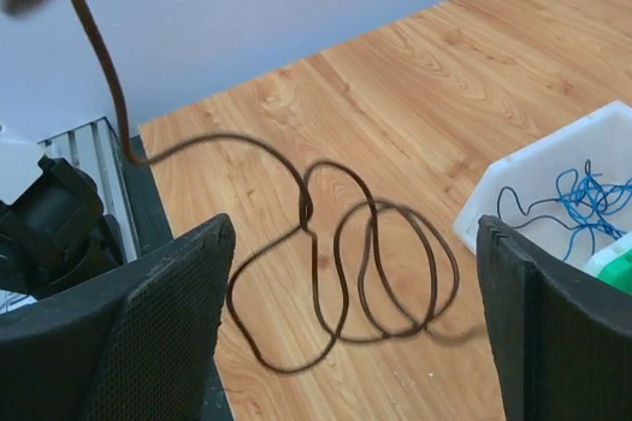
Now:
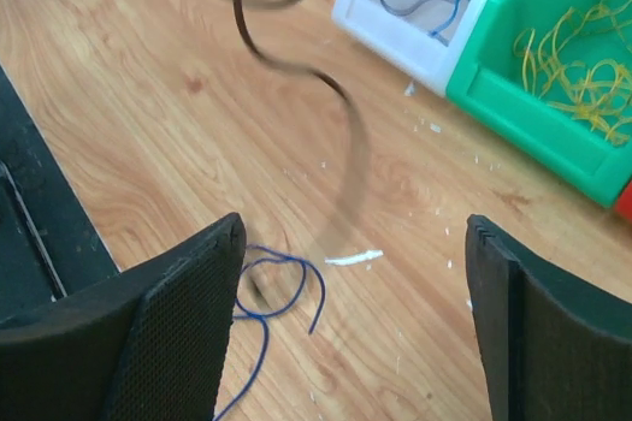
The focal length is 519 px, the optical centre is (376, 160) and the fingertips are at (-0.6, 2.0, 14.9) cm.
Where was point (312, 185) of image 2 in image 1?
[419, 396]
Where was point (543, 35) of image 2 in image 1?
out of view
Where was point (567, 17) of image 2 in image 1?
out of view
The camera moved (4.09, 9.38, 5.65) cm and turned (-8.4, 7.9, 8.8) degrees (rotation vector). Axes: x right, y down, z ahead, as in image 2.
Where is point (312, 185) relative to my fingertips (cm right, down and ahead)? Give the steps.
Match in image 1: (419, 396)
Lens distortion: small
Without the rotation = (419, 396) rotated by (8.4, -7.9, -8.8) degrees = (375, 305)
Parallax in y = 305 - 185 = 120 px
Pixels from centre = 305 - 160 = 145 px
Depth = (focal length · move down - pixels from centre · move ahead) / parallax = (519 · 9.38 - 145 · 5.65) / 120 = (4868.22 - 819.25) / 120 = 4048.97 / 120 = 33.7 cm
Right of the camera = (x - centre x) · depth / focal length = (312 - 376) · 33.7 / 519 = -4.2 cm
Down from the camera = (y - centre y) · depth / focal length = (185 - 160) · 33.7 / 519 = 1.6 cm
Offset = (right, down, depth) - fingertips = (-4.2, 1.6, 33.7) - (-0.6, 2.0, 14.9) = (-3.6, -0.4, 18.8) cm
Between the fingers? no
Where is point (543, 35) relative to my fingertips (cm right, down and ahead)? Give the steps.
Match in image 1: out of view, so can't triangulate
Estimated depth ≈ 34.6 cm
Right of the camera = (x - centre x) · depth / focal length = (543 - 376) · 34.6 / 519 = 11.1 cm
Down from the camera = (y - centre y) · depth / focal length = (35 - 160) · 34.6 / 519 = -8.3 cm
Offset = (right, down, depth) - fingertips = (11.1, -8.3, 34.6) - (-0.6, 2.0, 14.9) = (11.7, -10.3, 19.7) cm
Between the fingers? no
